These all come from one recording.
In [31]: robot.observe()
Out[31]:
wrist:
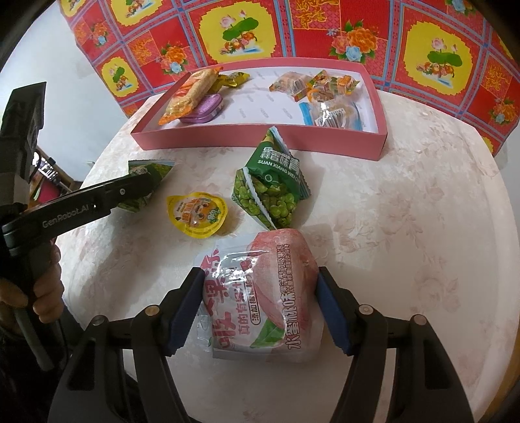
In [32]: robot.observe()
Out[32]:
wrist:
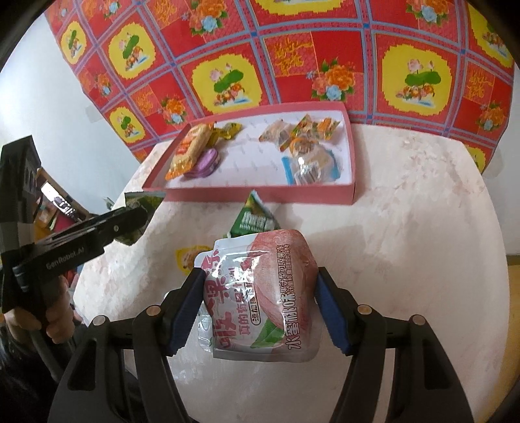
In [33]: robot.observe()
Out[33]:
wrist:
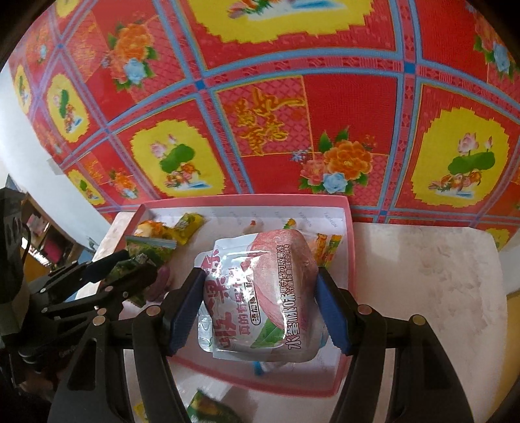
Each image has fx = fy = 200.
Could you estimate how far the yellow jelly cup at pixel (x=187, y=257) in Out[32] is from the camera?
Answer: The yellow jelly cup at pixel (x=187, y=257) in Out[32] sits about 0.184 m away.
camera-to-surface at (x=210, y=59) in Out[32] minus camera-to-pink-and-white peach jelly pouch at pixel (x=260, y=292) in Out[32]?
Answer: I'd say 0.132 m.
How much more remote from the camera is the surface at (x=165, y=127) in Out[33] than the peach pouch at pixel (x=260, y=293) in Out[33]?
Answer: by 0.067 m
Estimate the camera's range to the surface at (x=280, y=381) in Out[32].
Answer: About 0.118 m.
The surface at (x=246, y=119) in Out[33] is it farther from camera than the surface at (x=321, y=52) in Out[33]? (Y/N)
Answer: Y
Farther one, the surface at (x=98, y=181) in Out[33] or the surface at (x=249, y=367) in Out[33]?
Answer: That's the surface at (x=98, y=181) in Out[33].
